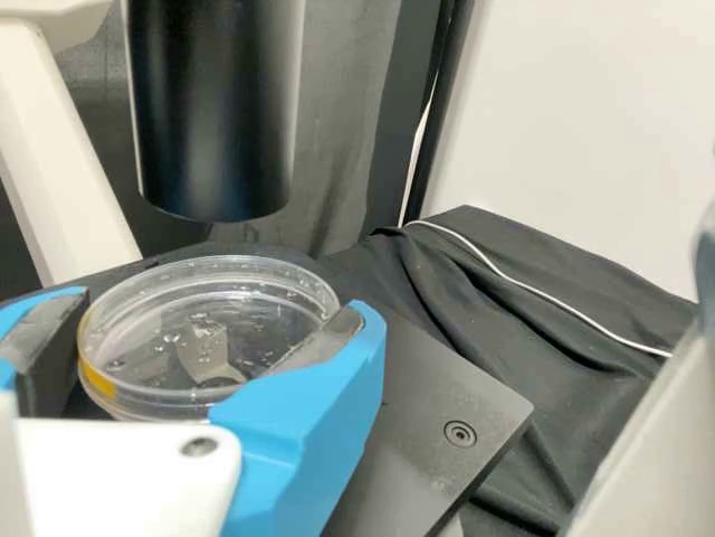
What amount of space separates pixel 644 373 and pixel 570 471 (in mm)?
166

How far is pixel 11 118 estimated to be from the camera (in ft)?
0.798

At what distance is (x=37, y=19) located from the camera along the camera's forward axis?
26.7 centimetres

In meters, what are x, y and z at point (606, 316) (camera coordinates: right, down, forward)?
(0.279, 0.054, 0.567)

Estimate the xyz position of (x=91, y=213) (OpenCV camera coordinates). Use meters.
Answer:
(-0.134, -0.027, 0.254)

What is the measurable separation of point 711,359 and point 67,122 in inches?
11.07

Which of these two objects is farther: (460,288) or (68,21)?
(460,288)

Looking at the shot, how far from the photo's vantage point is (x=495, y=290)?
1.895 ft

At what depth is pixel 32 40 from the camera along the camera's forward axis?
0.855ft

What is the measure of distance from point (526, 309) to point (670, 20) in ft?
1.195

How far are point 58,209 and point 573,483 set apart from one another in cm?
38.8

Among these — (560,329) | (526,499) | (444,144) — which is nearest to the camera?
(526,499)

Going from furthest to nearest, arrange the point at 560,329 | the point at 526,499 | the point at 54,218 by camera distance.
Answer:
the point at 560,329, the point at 526,499, the point at 54,218

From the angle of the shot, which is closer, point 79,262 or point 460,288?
point 79,262

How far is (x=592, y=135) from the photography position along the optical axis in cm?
66.3

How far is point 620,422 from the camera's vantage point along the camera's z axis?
441 mm

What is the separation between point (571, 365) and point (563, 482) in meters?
0.145

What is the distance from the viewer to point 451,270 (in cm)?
60.2

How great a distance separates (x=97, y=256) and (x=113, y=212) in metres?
0.025

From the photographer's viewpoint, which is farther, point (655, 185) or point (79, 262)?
point (655, 185)

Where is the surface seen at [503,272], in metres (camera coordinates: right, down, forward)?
(0.178, 0.006, 0.611)

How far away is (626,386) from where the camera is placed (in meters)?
0.479

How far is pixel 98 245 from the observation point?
25.4cm
